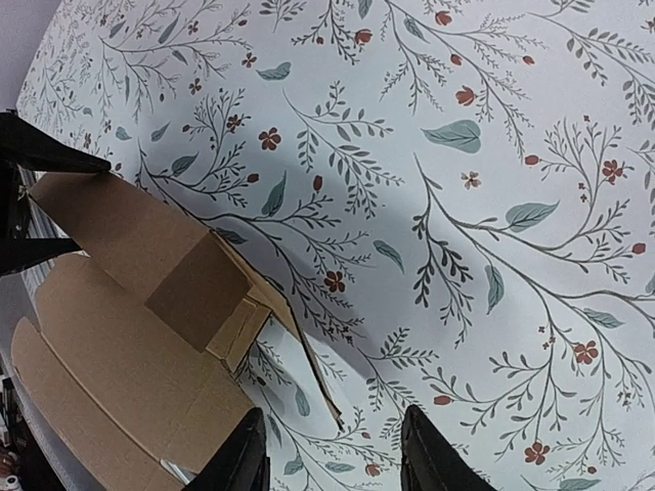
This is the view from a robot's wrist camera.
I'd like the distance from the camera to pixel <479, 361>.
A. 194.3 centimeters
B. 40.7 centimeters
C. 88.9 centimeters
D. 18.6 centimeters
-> D
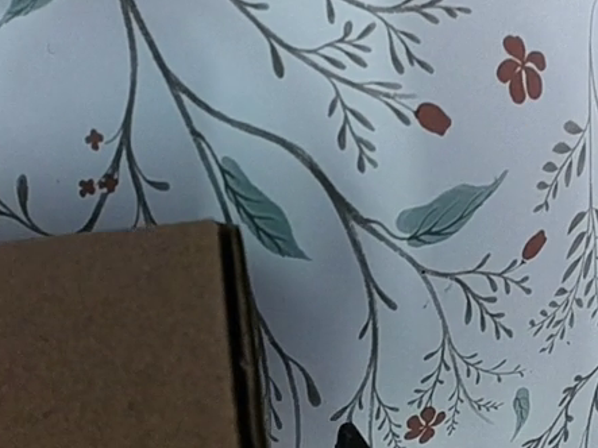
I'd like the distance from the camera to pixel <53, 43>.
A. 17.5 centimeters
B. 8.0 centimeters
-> B
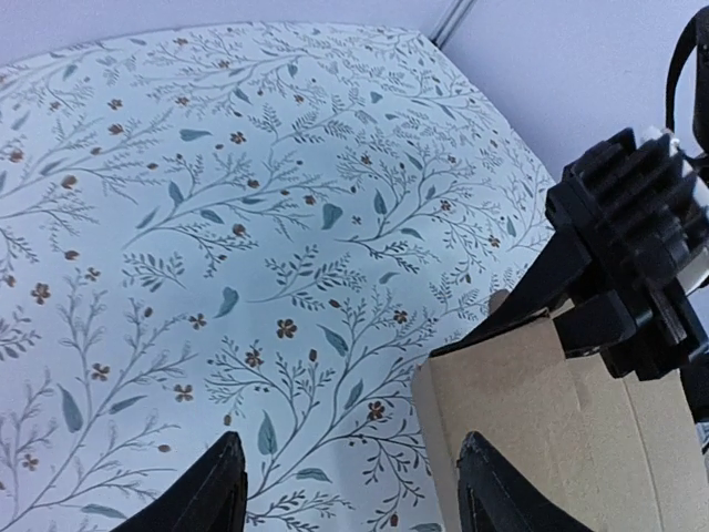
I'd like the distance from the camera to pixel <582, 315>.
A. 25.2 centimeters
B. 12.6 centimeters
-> B
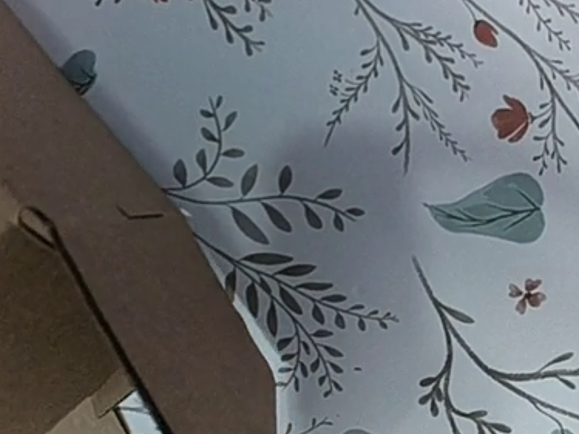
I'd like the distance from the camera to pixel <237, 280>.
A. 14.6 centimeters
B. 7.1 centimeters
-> A
